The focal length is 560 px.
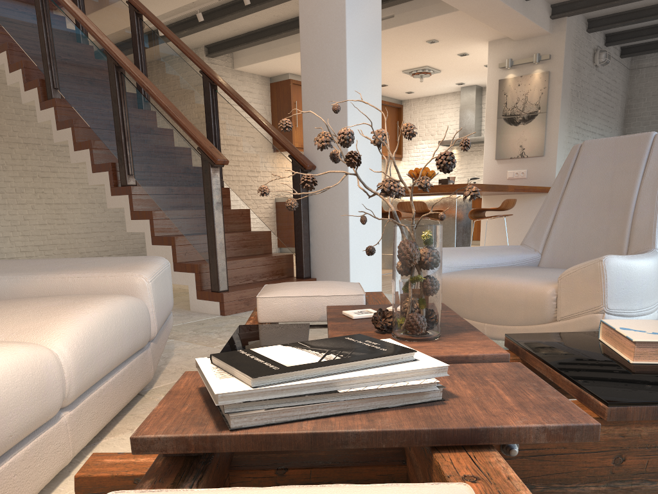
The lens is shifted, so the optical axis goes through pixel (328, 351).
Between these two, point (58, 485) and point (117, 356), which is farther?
point (117, 356)

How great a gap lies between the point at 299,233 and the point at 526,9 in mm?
4150

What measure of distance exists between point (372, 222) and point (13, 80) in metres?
3.61

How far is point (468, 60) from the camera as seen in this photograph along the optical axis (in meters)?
8.34

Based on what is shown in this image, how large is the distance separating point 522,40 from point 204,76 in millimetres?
4515

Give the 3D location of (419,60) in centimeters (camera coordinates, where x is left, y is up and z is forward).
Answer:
(-134, 430, 830)

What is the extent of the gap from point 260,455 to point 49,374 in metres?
0.61

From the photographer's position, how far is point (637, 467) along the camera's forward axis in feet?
3.60

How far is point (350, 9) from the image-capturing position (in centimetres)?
399

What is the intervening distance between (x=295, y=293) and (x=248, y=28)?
6730 mm

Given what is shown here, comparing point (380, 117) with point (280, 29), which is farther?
point (280, 29)

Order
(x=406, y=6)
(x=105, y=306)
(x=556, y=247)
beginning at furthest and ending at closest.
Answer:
(x=406, y=6), (x=556, y=247), (x=105, y=306)

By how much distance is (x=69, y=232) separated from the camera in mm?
8480

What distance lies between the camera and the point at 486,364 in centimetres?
116

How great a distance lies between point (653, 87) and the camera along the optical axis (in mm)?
9132

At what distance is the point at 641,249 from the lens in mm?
2330

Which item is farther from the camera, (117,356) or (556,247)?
(556,247)

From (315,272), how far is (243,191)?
3.32 feet

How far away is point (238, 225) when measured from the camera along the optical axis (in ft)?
16.0

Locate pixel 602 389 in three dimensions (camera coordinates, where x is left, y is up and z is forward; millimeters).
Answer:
(-543, -75, 1113)

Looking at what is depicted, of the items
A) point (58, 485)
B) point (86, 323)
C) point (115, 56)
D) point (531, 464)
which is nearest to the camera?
point (531, 464)

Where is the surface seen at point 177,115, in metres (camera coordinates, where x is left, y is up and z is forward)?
(1.04, 1.62, 3.85)

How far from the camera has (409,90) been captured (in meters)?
10.4
